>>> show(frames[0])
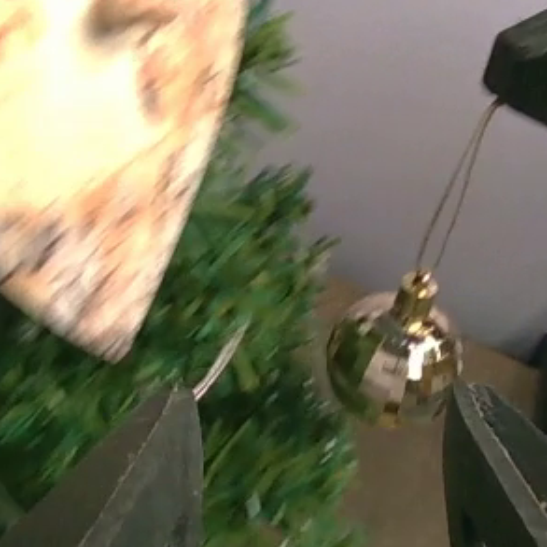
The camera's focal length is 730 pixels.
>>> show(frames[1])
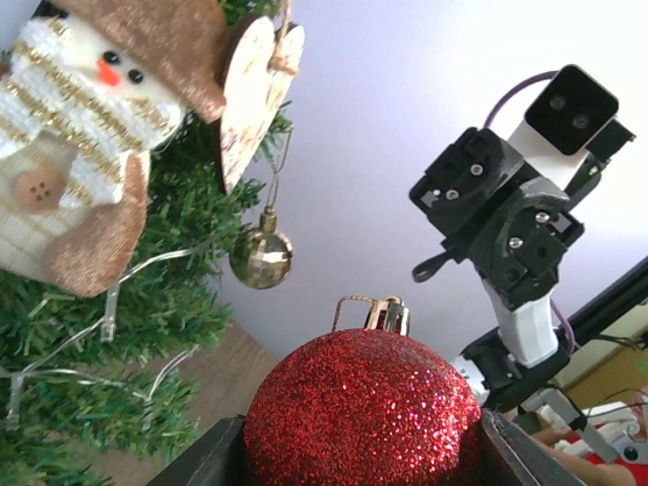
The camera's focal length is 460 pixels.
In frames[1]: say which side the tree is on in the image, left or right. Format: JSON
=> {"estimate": "left"}
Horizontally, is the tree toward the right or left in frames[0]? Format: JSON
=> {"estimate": "left"}
